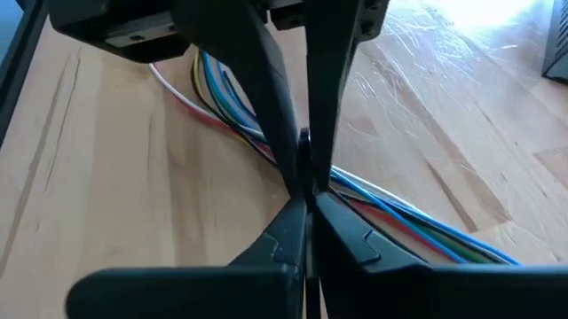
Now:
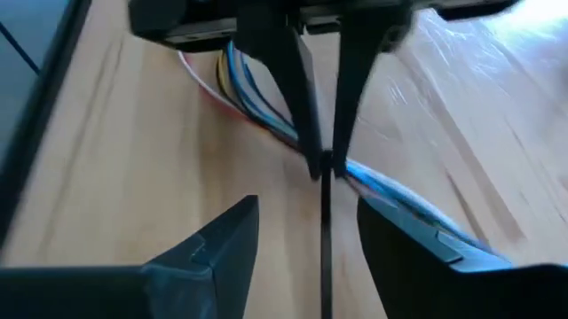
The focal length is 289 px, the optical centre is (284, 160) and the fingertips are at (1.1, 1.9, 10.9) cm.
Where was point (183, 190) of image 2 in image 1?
[153, 208]
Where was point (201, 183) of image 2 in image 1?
[174, 199]
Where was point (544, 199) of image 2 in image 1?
[524, 177]
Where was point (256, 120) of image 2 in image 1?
[235, 129]
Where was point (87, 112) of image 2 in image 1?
[42, 137]
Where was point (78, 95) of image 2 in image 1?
[31, 121]
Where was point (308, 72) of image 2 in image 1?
[275, 65]
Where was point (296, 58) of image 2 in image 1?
[259, 47]
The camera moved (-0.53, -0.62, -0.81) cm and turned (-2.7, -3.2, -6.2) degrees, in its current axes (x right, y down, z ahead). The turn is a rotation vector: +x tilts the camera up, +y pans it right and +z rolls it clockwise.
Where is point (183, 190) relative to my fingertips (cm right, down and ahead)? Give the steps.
Same point in image 1: (153, 208)
Lens distortion: small
With the camera's turn undone = (153, 208) rotated by (2.7, 3.2, 6.2) degrees = (169, 180)
Parallax in x = 169 - 183 = -14 px
Pixels from centre = 169 - 284 = -115 px
Depth = (focal length * move right - pixels from centre * move ahead) / parallax = (289 * (-0.53) - (-115) * (-0.81)) / (-14) = (-153.17 - 93.15) / (-14) = -246.32 / (-14) = 17.6 cm
Right of the camera = (x - centre x) * depth / focal length = (183 - 284) * 17.6 / 289 = -6.2 cm
Down from the camera = (y - centre y) * depth / focal length = (190 - 160) * 17.6 / 289 = 1.8 cm
From the fingertips = (right, down, depth) - fingertips = (-6.2, 1.8, 17.6) - (1.1, 1.9, 10.9) = (-7.3, -0.1, 6.7) cm
Would the fingertips close on that exact spot? no
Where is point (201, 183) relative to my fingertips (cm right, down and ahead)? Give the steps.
Same point in image 1: (174, 199)
Lens distortion: small, but the shift is too small to rely on once the turn is undone
Estimated depth: about 17.1 cm
Right of the camera = (x - centre x) * depth / focal length = (201 - 284) * 17.1 / 289 = -4.9 cm
Down from the camera = (y - centre y) * depth / focal length = (183 - 160) * 17.1 / 289 = 1.4 cm
From the fingertips = (right, down, depth) - fingertips = (-4.9, 1.4, 17.1) - (1.1, 1.9, 10.9) = (-6.0, -0.5, 6.2) cm
Would the fingertips close on that exact spot? no
